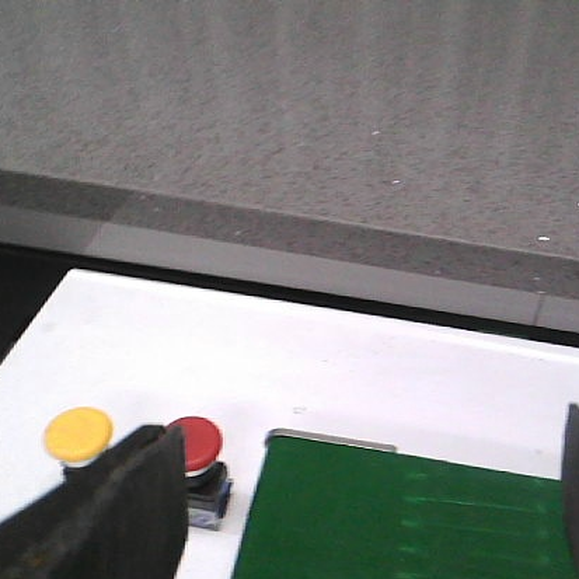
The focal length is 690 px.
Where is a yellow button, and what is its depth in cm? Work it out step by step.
Location: (77, 435)
Endpoints: (56, 456), (101, 411)
Size in pixels = √((101 − 56)² + (456 − 411)²) = 64 px
Real size ≈ 3.6 cm
Depth = focal length × real size ÷ size in pixels = 690 × 3.6 ÷ 64 = 38.8 cm
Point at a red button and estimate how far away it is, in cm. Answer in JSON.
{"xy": [201, 433], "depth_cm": 41.0}
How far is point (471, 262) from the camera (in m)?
0.552
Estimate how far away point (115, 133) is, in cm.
61.2
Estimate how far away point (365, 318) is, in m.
0.601
